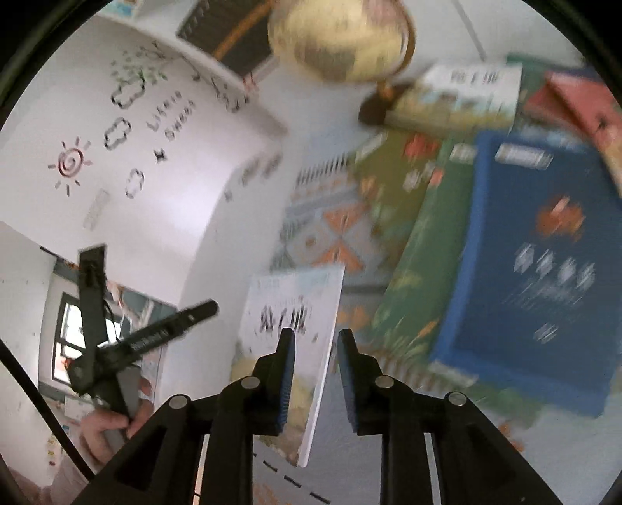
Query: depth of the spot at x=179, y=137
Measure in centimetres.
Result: 129.5 cm
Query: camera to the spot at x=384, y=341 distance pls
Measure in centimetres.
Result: 18.5 cm
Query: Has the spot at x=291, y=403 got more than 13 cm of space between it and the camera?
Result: yes
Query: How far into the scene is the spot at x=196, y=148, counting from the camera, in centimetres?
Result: 139.2 cm
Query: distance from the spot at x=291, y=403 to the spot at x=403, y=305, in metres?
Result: 0.149 m
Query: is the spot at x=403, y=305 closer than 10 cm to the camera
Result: no
